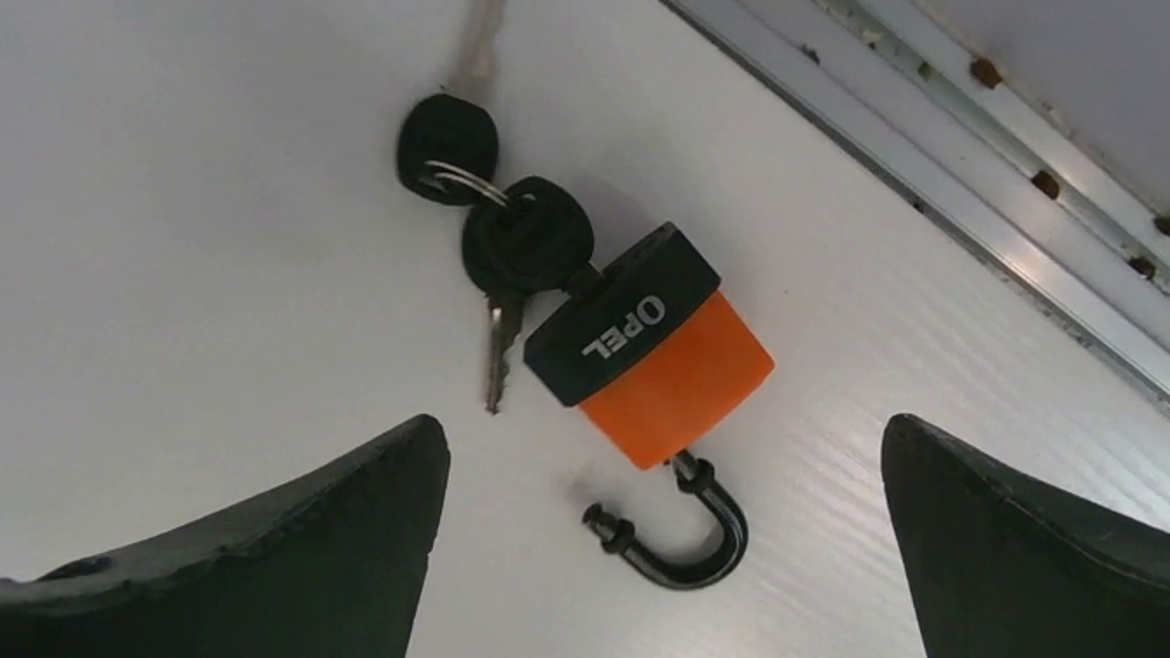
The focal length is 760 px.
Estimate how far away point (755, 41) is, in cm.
18.8
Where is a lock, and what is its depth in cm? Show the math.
Location: (645, 355)
Opposite edges: (594, 286), (714, 425)
Size in pixels = sqrt((714 - 594)**2 + (425 - 286)**2) = 184 px
Physical size ~ 4.4 cm
Distance = focal length * physical size / size in pixels = 760 * 4.4 / 184 = 18.2 cm
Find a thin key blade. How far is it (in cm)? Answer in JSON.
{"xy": [470, 81], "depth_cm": 17.3}
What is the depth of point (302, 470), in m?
0.189
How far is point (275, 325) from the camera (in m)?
0.181
